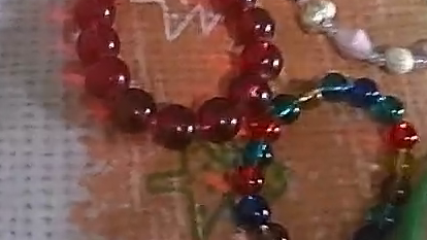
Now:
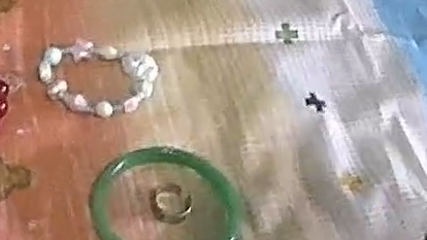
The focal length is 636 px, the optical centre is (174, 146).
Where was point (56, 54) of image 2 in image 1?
out of view
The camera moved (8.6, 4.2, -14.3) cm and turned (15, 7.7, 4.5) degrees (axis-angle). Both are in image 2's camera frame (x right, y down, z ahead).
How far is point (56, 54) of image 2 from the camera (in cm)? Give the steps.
Match in image 1: out of view, so can't triangulate
Estimated depth: about 37.6 cm
